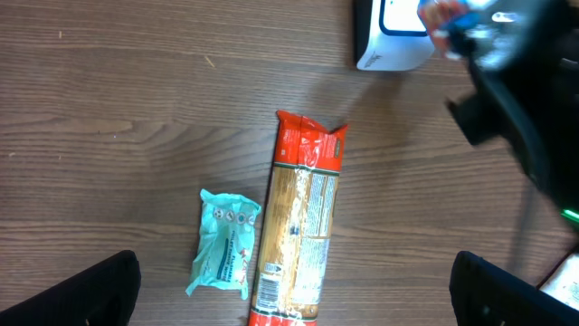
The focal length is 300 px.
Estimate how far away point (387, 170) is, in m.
0.407
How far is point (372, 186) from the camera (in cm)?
40.4
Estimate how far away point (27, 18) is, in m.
0.339
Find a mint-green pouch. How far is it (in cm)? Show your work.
Location: (230, 212)
Edge pixels: (218, 287), (231, 193)
Span in pixels = sqrt((231 - 218)^2 + (287 - 193)^2) = 95 px
Physical span ≈ 10.9 cm
Distance = focal length * physical span / span in pixels = 300 * 10.9 / 95 = 34.4 cm
